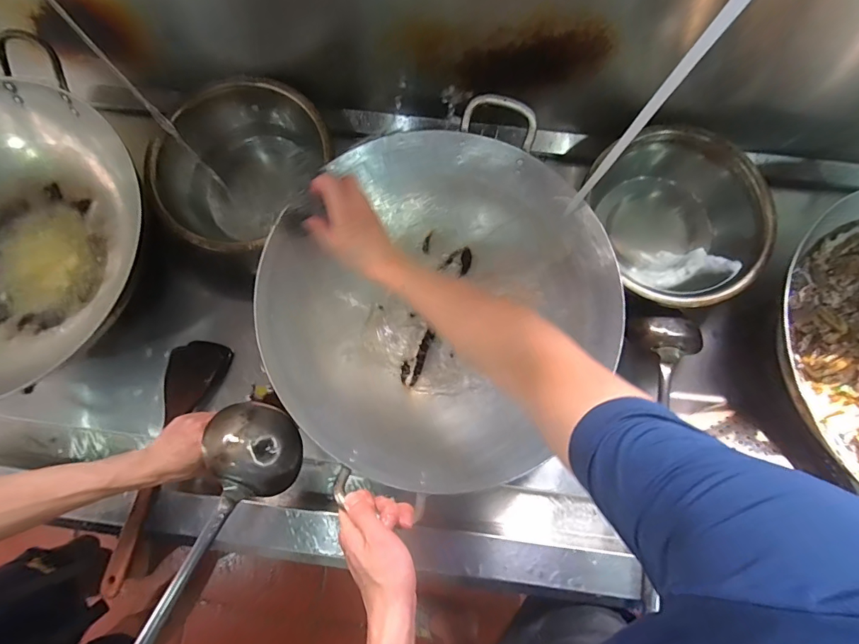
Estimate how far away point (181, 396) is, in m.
0.664
